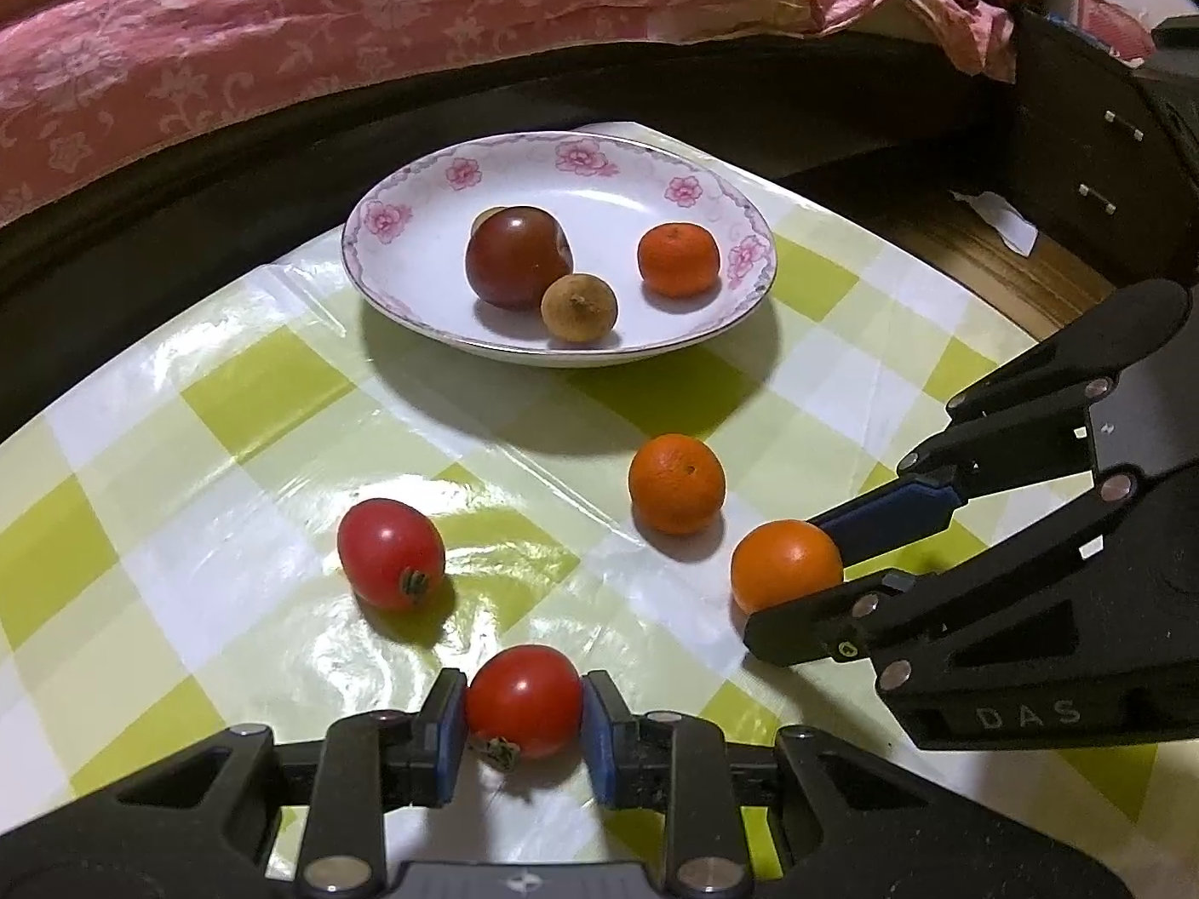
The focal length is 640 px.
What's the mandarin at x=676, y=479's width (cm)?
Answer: Roughly 3.0 cm
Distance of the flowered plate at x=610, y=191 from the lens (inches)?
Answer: Roughly 11.6 in
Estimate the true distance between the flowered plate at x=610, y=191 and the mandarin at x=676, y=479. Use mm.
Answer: Roughly 196 mm
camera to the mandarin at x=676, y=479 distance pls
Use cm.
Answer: Roughly 18.6 cm
